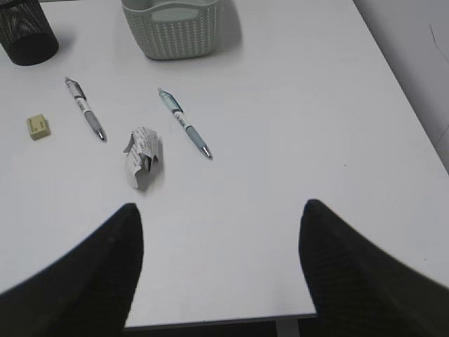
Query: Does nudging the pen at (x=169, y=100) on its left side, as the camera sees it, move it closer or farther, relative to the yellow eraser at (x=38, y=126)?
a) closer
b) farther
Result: b)
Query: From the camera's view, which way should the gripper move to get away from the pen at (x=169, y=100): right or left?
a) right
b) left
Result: a)
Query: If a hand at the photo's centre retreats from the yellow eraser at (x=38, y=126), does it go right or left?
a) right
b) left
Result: a)
